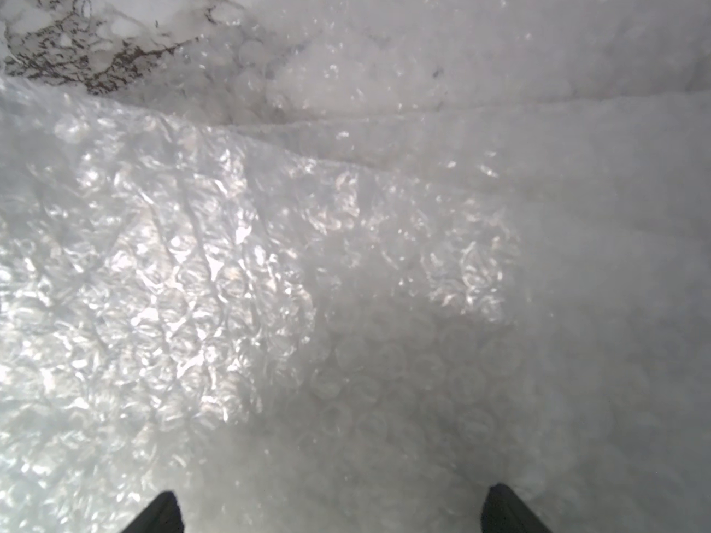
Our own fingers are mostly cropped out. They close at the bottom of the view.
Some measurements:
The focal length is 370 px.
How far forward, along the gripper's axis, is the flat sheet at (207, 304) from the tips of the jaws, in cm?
4.3 centimeters
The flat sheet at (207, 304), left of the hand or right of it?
left
